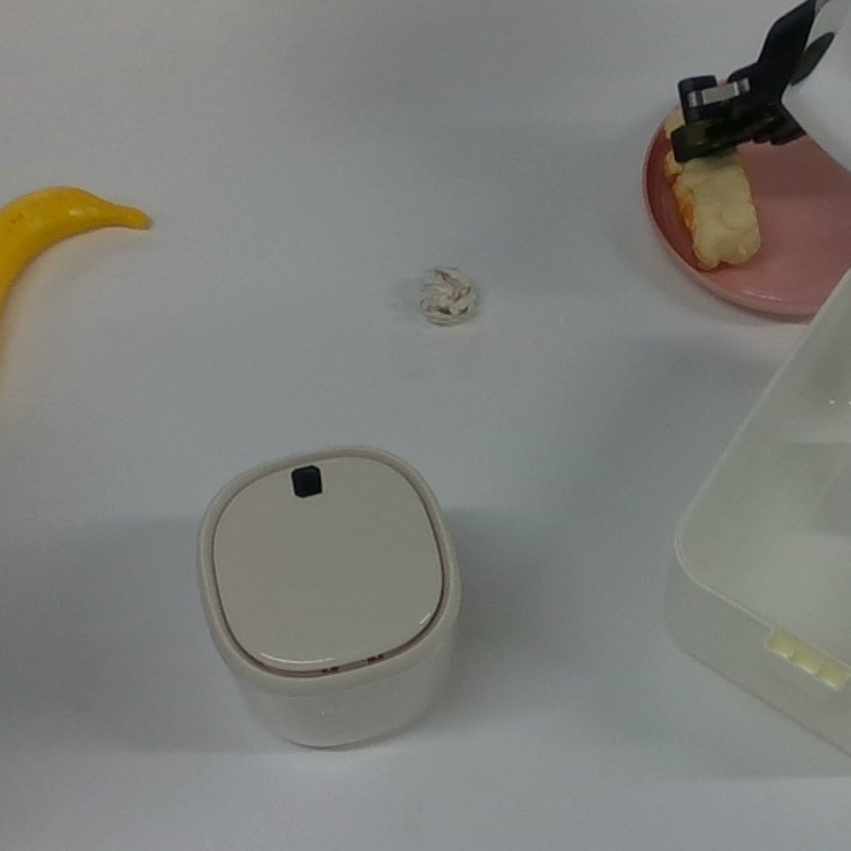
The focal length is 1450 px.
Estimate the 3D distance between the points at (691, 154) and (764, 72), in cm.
11.9
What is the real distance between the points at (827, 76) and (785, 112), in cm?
8.7
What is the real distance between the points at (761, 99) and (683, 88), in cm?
4.8
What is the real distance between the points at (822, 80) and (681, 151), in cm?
20.4
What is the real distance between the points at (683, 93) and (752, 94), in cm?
4.2
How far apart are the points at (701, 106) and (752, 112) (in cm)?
3.4
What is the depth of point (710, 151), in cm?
96.0
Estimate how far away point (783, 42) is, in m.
0.827
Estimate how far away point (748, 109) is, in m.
0.870
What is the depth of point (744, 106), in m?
0.865
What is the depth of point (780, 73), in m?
0.831
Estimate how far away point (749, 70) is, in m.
0.853
